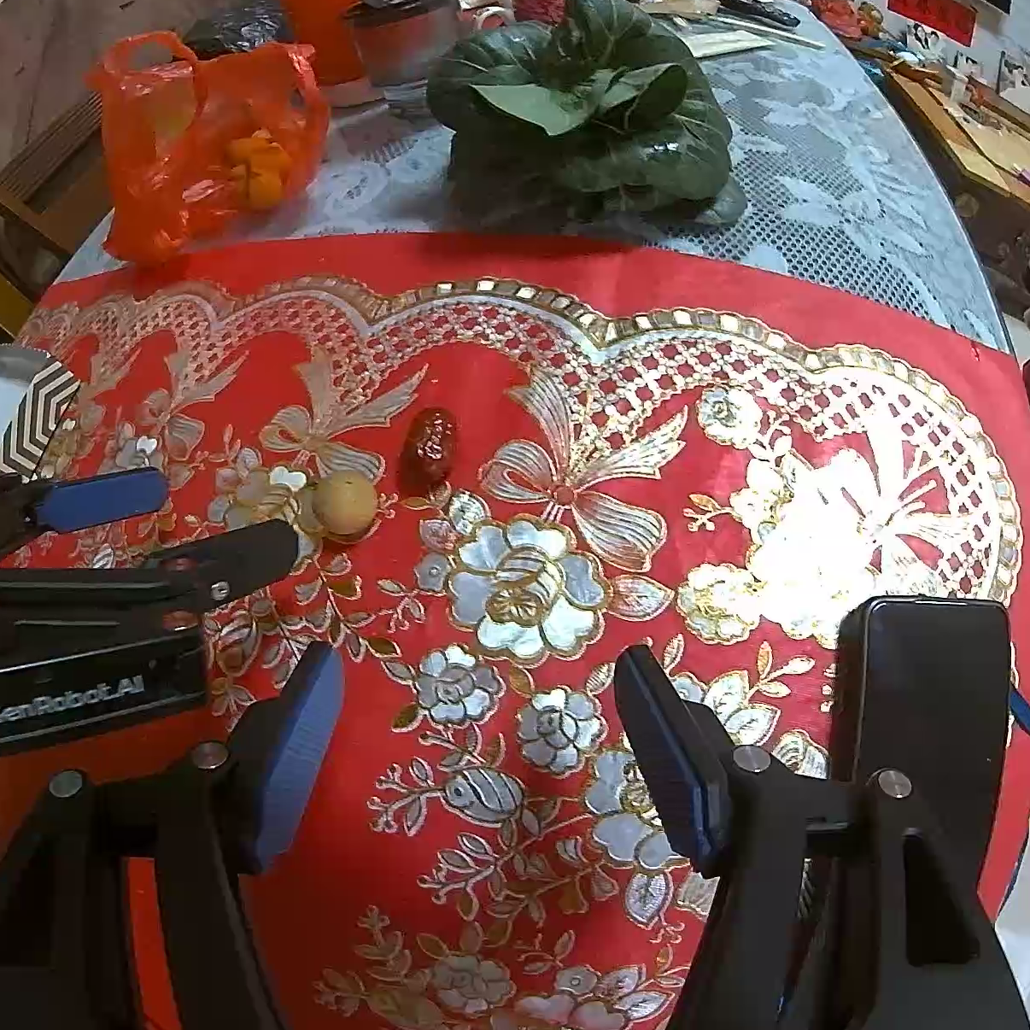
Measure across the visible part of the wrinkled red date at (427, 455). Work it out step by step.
True size ≈ 3.0 cm
Edge pixels: (419, 488), (441, 408)
Size in the image = √((441 - 419)² + (488 - 408)²) = 83 px
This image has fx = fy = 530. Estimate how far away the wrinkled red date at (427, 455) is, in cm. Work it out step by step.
Depth = focal length · true size / size in the image = 530 · 3.0 / 83 = 19.2 cm
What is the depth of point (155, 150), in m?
0.204
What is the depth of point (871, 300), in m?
0.183
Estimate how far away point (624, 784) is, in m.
0.140
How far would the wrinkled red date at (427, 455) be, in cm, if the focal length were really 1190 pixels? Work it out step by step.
Depth = focal length · true size / size in the image = 1190 · 3.0 / 83 = 43.0 cm
